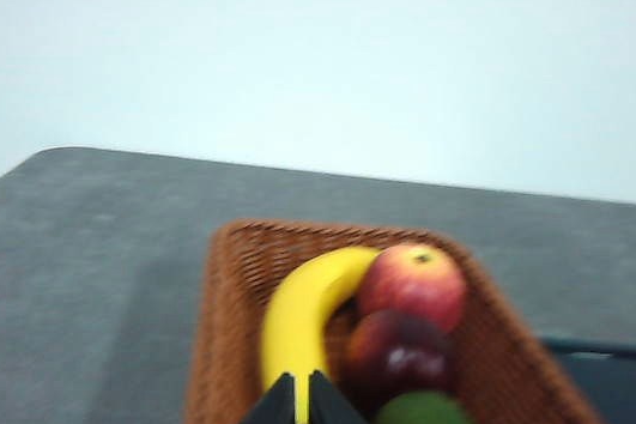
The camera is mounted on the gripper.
If the image were mistakenly rotated 180 degrees, which side of centre would the red apple near (415,279) land on, left or right?
Answer: Left.
If this image were rotated 180 degrees, on which side of the red apple near (415,279) would the long yellow fruit near (313,291) be, right or left?
Answer: Right.
